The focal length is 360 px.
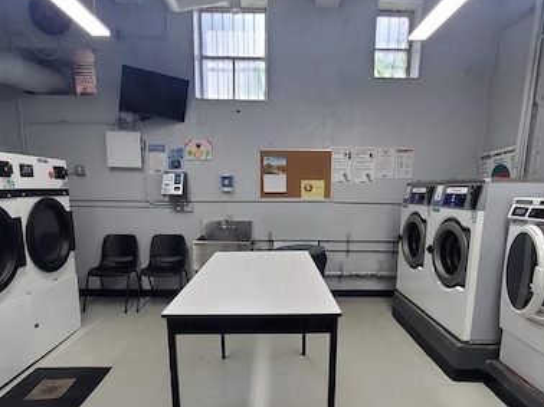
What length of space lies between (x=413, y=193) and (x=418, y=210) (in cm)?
23

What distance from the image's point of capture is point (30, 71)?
12.9 ft

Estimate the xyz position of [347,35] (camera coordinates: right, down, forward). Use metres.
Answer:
(0.85, -1.86, 4.48)

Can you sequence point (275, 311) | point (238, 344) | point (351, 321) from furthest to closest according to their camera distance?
point (351, 321) → point (238, 344) → point (275, 311)

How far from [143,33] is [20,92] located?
1553 millimetres

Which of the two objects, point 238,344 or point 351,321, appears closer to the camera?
point 238,344

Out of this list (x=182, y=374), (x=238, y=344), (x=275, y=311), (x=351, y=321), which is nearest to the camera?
(x=275, y=311)

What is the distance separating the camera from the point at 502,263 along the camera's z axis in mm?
2475

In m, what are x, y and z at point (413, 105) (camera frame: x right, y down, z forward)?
(1.66, -1.10, 4.51)

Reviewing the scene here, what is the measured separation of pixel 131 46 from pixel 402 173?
3466mm

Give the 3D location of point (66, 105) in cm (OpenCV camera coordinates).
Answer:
(-238, -108, 432)

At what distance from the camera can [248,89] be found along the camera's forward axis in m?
4.48

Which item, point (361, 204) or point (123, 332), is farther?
point (361, 204)

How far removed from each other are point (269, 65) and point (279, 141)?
0.85 metres

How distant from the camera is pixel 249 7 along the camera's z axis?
453 cm

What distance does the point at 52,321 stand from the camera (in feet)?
9.62

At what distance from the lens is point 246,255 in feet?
8.46

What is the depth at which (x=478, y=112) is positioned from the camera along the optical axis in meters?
4.55

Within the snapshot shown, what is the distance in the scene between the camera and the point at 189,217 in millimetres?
4423

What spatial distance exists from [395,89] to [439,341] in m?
2.97

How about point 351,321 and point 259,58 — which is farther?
point 259,58

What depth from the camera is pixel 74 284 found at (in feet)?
11.0

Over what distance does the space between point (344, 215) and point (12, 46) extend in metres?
4.28
